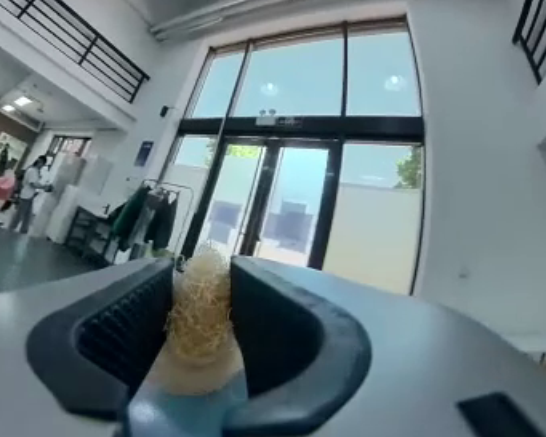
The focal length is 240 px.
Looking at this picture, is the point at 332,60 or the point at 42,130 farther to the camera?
the point at 42,130

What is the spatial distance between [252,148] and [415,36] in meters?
2.52

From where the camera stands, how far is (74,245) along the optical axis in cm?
313.2

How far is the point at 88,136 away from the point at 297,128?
4734 mm

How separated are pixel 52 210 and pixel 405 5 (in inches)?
259.67

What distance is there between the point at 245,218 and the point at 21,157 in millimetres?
6868

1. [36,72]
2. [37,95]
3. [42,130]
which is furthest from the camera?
[42,130]

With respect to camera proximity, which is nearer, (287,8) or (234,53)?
(287,8)

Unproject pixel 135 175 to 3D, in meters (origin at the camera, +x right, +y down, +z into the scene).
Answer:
(-2.130, -0.588, 3.351)

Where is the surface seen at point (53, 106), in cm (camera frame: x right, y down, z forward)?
(-424.5, -195.0, 310.3)

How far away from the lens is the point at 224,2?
9.418ft

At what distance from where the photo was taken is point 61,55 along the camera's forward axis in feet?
6.99

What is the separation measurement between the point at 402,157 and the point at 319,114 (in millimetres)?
1089

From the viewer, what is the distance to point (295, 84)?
10.060ft

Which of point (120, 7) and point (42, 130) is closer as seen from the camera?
point (120, 7)

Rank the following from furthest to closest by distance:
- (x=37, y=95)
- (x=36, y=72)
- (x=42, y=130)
(x=42, y=130) → (x=37, y=95) → (x=36, y=72)

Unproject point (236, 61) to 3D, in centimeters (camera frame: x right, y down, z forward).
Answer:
(-51.3, -260.5, 347.4)

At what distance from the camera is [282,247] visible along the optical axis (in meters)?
2.77

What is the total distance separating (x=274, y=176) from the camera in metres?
2.95

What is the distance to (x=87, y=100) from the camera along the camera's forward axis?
9.261ft

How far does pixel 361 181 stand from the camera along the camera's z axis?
2628 millimetres

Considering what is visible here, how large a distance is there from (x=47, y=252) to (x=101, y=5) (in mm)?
4404

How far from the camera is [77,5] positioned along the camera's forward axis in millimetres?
2060
